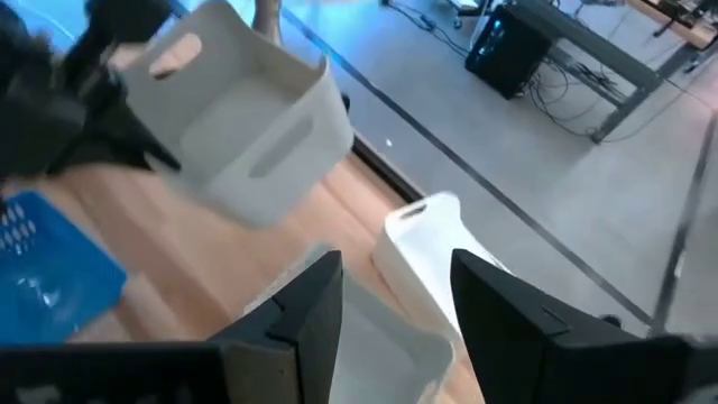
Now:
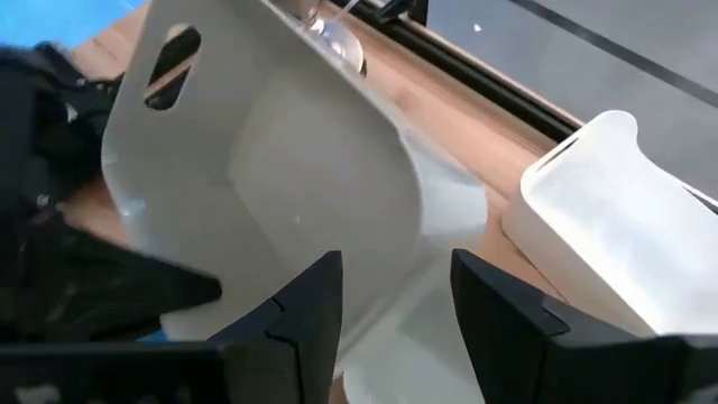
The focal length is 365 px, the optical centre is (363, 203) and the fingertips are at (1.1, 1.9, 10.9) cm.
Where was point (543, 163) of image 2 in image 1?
[399, 216]
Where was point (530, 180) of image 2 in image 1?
[394, 229]
